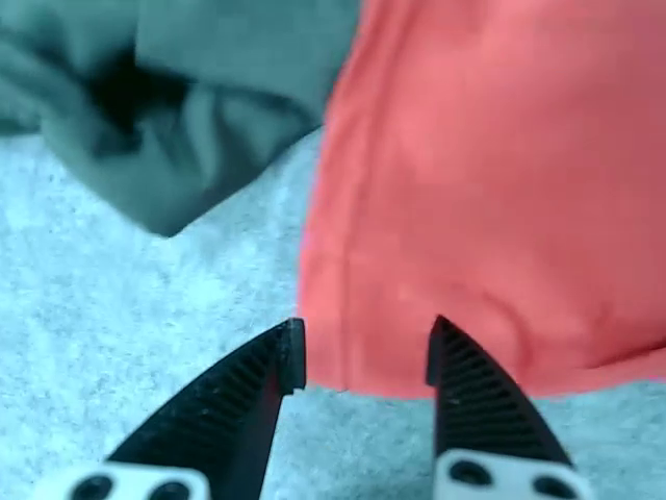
* **closer one (the red hem at (479, 208), the point at (86, 80)):** The point at (86, 80).
* **closer one (the point at (611, 290), the dark grey-green shirt at (177, 94)):** The dark grey-green shirt at (177, 94).
* **closer one (the point at (247, 430), the point at (476, 319)):** The point at (247, 430).
* **closer one (the point at (295, 120), the point at (300, 230)):** The point at (295, 120).
* **range to the point at (454, 186):** 15.9 centimeters.
